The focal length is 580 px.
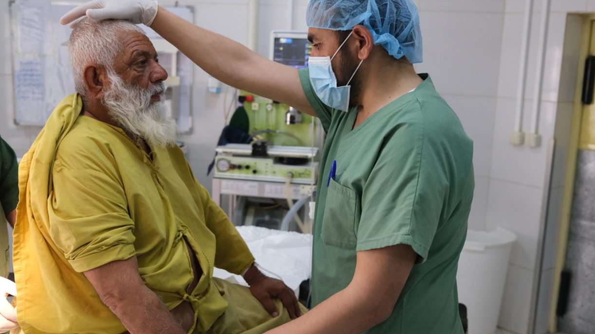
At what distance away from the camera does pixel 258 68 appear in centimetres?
156

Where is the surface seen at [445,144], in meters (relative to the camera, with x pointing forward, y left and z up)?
(1.12, -0.29, 0.04)

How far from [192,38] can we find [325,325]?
82 centimetres

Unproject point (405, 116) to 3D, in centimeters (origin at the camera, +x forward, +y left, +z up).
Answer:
(115, -22, 10)

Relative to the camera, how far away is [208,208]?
166cm

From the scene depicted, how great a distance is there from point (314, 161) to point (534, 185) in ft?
4.10

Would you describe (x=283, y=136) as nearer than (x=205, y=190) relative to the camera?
No

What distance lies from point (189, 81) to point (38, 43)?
1063 millimetres

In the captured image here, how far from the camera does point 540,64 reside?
117 inches

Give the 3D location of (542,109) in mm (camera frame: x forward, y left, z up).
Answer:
(3008, -1277, 302)

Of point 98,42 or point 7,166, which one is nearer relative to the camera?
point 98,42

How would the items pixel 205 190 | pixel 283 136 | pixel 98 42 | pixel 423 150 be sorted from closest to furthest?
pixel 423 150 → pixel 98 42 → pixel 205 190 → pixel 283 136

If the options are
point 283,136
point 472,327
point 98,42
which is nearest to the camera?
point 98,42

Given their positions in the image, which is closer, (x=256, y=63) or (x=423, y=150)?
(x=423, y=150)

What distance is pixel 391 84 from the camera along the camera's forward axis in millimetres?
1260

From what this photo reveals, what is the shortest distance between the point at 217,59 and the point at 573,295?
259 cm

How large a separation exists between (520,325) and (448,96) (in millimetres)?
1351

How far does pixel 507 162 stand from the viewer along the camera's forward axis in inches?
126

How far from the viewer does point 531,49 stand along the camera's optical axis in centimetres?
303

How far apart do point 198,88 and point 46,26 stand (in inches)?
43.8

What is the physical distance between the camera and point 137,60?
1.39 metres

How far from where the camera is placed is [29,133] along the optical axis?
4.12m

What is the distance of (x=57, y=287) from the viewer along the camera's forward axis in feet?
3.98
